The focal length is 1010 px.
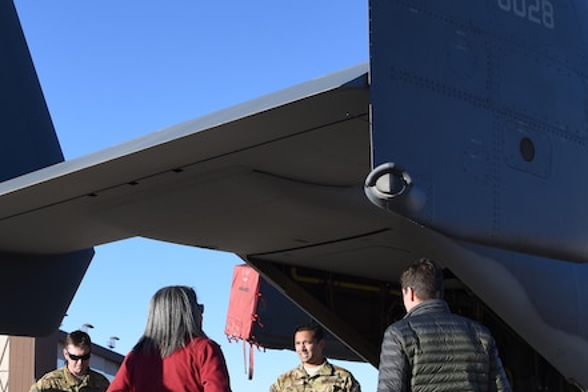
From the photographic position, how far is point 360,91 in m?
5.14

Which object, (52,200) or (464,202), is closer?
(464,202)

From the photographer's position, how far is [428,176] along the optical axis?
5230 mm

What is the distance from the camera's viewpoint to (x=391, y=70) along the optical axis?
520 cm

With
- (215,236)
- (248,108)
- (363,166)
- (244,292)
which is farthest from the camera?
(244,292)

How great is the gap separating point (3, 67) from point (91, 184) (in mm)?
2688

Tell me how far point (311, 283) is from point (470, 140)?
375cm

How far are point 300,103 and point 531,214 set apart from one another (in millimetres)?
1645

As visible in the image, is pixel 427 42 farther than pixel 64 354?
No

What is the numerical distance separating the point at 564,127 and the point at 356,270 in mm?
3146

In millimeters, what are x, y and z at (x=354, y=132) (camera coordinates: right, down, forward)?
(327, -344, 5681)

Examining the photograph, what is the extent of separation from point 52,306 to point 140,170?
278 centimetres

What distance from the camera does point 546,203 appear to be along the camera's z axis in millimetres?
6066

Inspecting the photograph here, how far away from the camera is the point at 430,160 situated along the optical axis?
5278 mm

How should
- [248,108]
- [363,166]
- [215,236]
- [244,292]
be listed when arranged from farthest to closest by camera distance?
[244,292], [215,236], [363,166], [248,108]

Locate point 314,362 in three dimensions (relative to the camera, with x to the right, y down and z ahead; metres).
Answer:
(0.13, 1.06, 6.46)

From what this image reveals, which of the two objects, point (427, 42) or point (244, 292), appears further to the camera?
point (244, 292)

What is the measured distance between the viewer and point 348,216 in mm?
7296

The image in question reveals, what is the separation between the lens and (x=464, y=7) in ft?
19.3

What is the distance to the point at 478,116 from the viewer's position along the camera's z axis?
569cm

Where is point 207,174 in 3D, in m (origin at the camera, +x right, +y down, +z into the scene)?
(-0.54, -0.13, 6.27)

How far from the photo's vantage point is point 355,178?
6.60 metres

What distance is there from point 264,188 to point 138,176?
0.90m
